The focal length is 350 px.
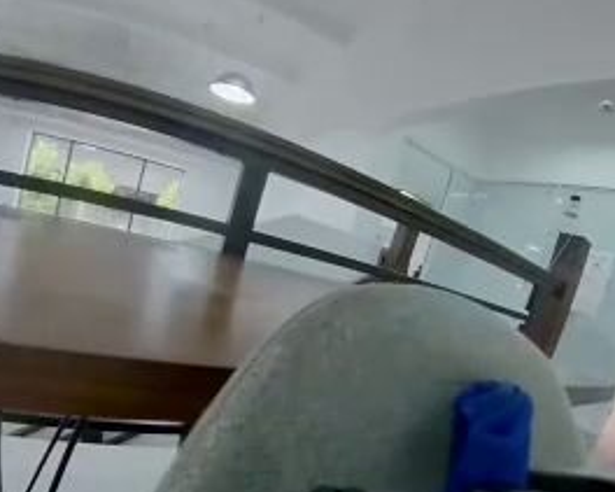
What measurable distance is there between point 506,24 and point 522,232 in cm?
235.4

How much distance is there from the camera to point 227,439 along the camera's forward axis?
0.098m

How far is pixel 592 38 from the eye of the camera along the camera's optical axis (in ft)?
5.271

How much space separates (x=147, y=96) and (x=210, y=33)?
192.58 inches

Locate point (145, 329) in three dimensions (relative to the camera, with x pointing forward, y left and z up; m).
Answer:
(0.160, 0.080, -0.039)

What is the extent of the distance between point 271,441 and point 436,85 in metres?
3.196

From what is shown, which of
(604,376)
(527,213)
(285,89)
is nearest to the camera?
(604,376)

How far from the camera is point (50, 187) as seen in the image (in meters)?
0.643

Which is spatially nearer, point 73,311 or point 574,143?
point 73,311

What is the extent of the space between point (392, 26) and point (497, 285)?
10.144ft

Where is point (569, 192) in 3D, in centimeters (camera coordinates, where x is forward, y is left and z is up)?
(336.5, -284.1, 70.3)

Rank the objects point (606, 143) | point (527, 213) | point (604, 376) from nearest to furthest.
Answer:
point (604, 376) → point (606, 143) → point (527, 213)

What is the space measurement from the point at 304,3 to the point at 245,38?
109.6cm

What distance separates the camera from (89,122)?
620.1cm

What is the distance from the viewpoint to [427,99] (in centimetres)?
283.4

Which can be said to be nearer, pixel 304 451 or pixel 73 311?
pixel 304 451

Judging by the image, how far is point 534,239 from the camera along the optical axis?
359.0 cm

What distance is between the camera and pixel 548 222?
350.2 centimetres

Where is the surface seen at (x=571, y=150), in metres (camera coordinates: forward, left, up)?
(3.384, -2.888, 1.186)

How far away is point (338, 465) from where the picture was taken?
0.375 feet

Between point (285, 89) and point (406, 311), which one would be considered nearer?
point (406, 311)

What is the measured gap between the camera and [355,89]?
4.006 metres

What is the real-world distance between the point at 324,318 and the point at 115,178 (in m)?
7.566
